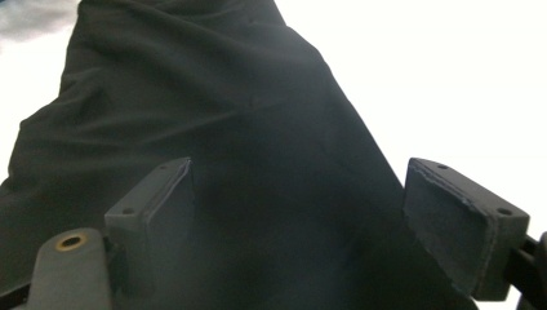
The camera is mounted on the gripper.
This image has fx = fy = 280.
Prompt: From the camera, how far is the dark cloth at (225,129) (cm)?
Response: 16.3 cm

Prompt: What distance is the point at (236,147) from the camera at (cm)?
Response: 15.7 cm

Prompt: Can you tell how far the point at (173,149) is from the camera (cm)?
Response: 15.6 cm

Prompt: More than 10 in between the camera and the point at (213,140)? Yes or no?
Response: no

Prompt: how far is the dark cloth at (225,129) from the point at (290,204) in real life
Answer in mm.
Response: 62 mm

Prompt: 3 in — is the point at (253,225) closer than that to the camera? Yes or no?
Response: no

